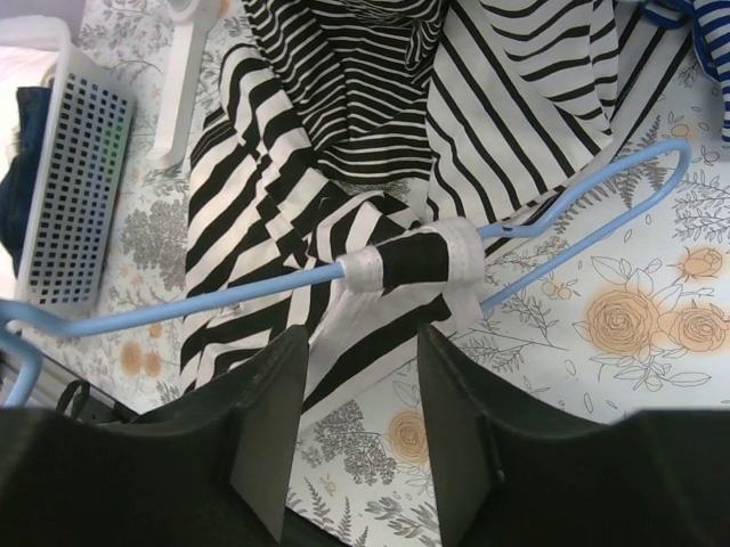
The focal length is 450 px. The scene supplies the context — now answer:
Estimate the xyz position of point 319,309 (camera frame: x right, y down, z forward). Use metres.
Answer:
(-0.036, 0.024, 0.357)

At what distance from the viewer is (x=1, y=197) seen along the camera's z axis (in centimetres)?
43.1

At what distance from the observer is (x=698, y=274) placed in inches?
10.50

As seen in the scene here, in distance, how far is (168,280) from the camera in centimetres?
49.8

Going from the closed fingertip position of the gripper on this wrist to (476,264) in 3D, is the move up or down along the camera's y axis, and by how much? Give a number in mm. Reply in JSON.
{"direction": "up", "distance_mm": 24}

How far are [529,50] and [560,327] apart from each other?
177mm

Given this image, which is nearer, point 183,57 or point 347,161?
point 347,161

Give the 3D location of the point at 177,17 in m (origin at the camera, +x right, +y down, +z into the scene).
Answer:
(-0.202, -0.281, 0.477)

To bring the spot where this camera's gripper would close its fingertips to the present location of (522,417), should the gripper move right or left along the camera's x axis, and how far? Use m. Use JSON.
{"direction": "right", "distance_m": 0.027}

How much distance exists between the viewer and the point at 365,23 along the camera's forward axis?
1.194ft

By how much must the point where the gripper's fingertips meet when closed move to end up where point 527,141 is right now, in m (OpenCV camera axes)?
(0.104, -0.106, 0.133)

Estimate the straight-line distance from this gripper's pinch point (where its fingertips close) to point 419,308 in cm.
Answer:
2.5

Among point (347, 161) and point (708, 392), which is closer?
point (708, 392)

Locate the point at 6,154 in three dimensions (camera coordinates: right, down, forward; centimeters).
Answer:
(-37.5, -13.0, 46.3)

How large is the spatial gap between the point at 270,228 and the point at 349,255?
0.909ft

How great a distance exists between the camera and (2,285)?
1.629 feet

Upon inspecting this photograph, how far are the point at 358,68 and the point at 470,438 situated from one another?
0.36 metres

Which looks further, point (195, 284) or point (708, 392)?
point (195, 284)

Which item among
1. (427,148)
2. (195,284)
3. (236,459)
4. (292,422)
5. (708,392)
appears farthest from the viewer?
(195,284)

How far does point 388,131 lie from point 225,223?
7.54 inches

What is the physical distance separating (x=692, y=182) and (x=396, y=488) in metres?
0.30

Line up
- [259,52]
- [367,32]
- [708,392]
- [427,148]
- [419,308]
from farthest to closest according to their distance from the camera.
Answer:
[259,52] → [367,32] → [427,148] → [708,392] → [419,308]

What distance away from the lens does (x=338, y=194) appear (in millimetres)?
355

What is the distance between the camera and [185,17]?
472mm

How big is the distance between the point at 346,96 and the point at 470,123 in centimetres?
12.7

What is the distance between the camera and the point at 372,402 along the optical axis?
14.43 inches

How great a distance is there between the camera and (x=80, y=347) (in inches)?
22.63
